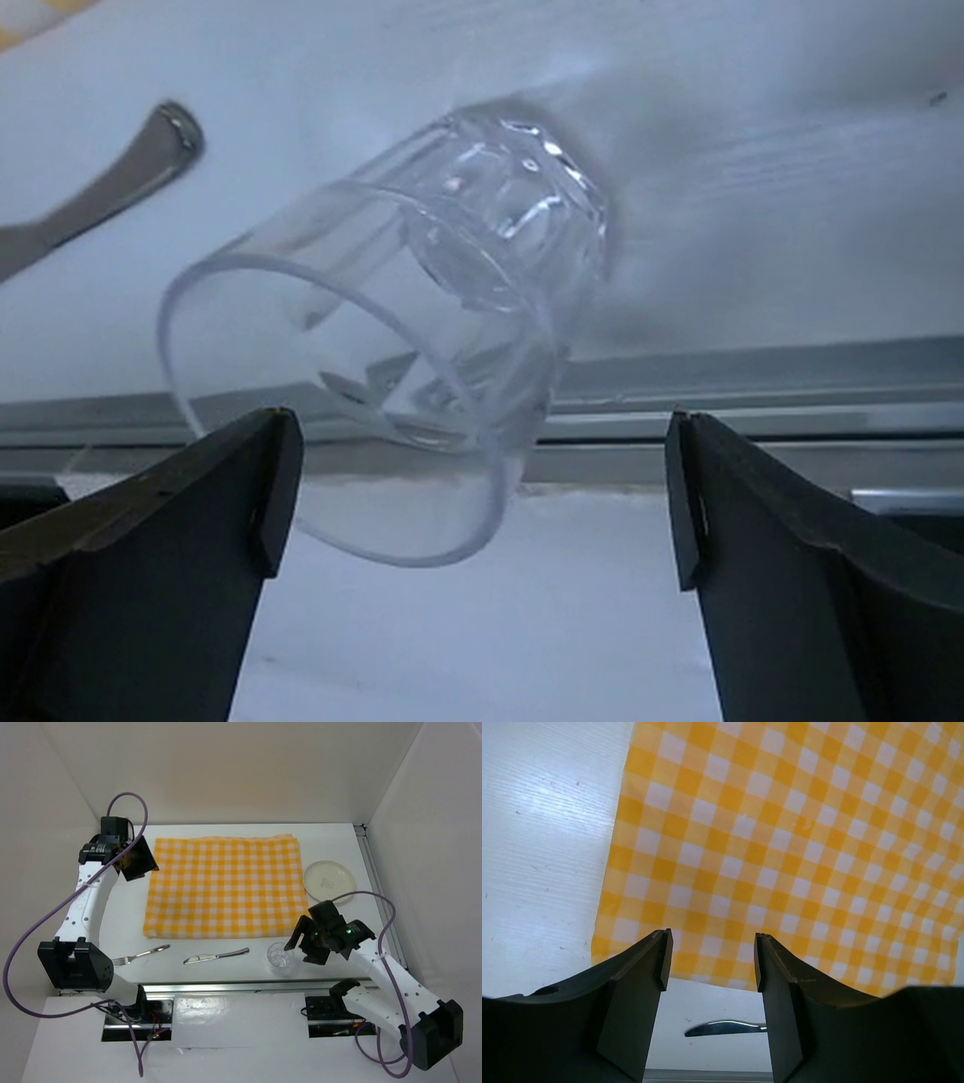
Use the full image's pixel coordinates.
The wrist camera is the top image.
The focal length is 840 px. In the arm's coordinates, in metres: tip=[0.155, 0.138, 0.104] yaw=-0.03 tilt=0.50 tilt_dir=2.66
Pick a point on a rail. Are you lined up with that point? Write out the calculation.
Rail: pixel (879, 361)
Spot straight below the gripper: (648, 202)
Error right in the image ~ 0.064 m
Error up in the image ~ -0.033 m
Image right, in the arm's axes = (cos(yaw), sin(yaw)) = (cos(-0.03), sin(-0.03)) = (1.000, -0.030)
Image up, in the arm's axes = (-sin(yaw), cos(yaw)) = (0.030, 1.000)
Move = error right * image right + error up * image up = 0.064 * (1.000, -0.030) + (-0.033) * (0.030, 1.000) = (0.063, -0.035) m
New position = tip + move = (0.155, 0.138) + (0.063, -0.035) = (0.218, 0.103) m
Distance to move = sqrt(0.063**2 + (-0.035)**2) = 0.072 m
Lined up (within 0.02 m)? 0.072 >= 0.02, so no
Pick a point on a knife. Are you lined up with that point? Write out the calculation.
Knife: pixel (67, 206)
Spot straight below the gripper: (648, 202)
Error right in the image ~ -0.220 m
Error up in the image ~ -0.051 m
Image right, in the arm's axes = (cos(yaw), sin(yaw)) = (cos(-0.03), sin(-0.03)) = (1.000, -0.030)
Image up, in the arm's axes = (-sin(yaw), cos(yaw)) = (0.030, 1.000)
Move = error right * image right + error up * image up = -0.220 * (1.000, -0.030) + (-0.051) * (0.030, 1.000) = (-0.222, -0.044) m
New position = tip + move = (0.155, 0.138) + (-0.222, -0.044) = (-0.067, 0.094) m
Distance to move = sqrt((-0.222)**2 + (-0.044)**2) = 0.226 m
Lined up (within 0.02 m)? 0.226 >= 0.02, so no
